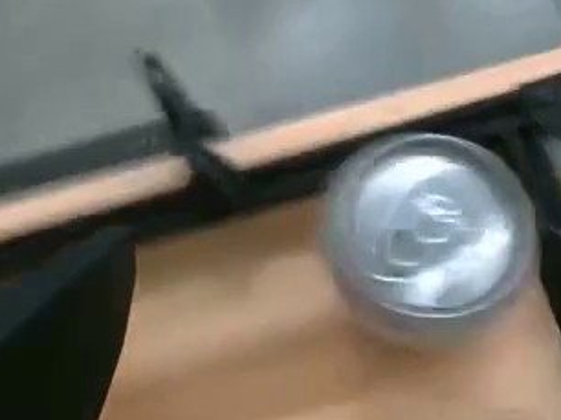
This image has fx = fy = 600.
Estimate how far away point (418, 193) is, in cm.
18.0
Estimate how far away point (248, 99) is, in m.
1.253
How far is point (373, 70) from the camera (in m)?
1.241
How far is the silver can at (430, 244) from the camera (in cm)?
17.9
